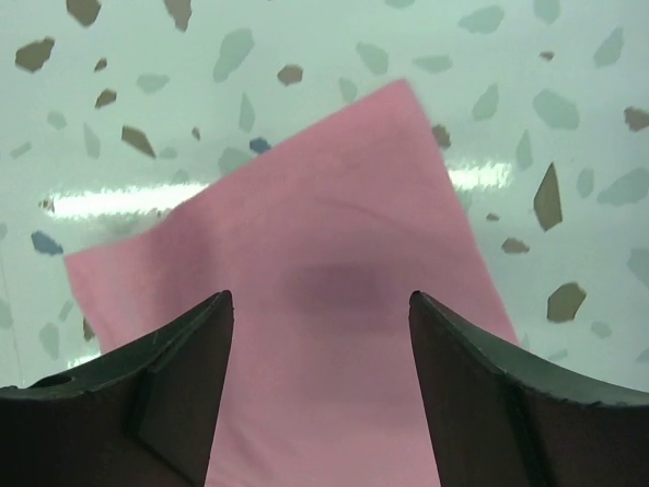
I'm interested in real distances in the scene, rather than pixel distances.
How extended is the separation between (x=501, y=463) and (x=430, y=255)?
0.376 ft

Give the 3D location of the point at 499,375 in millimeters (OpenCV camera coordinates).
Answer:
(32, 24, 78)

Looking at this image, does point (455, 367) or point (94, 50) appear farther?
point (94, 50)

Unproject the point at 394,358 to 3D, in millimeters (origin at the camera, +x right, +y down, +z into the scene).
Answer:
(31, 51, 189)

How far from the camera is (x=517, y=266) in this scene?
0.595 ft

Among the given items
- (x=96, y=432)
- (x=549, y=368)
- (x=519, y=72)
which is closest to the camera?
(x=96, y=432)

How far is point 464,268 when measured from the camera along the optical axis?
7.17 inches

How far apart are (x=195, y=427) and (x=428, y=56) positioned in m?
0.16

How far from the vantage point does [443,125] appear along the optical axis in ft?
0.58

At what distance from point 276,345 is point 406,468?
84 millimetres

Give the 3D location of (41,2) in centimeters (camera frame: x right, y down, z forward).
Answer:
(-11.8, -10.0, 17.8)

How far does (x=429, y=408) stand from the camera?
0.405ft

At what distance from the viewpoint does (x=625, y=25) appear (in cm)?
16.8

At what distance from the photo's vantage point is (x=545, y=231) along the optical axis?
7.05 inches

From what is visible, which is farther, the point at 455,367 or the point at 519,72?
the point at 519,72

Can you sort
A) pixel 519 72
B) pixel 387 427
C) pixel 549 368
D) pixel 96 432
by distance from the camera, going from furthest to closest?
pixel 387 427 > pixel 519 72 > pixel 549 368 > pixel 96 432

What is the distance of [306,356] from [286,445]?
0.150ft

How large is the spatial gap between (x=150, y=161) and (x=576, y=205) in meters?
0.18

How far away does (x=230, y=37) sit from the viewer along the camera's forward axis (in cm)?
17.6

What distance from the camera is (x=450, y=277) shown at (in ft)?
0.60

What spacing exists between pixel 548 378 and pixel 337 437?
5.56 inches

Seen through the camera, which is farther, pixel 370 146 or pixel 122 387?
pixel 370 146

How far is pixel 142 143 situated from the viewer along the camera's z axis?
0.605ft
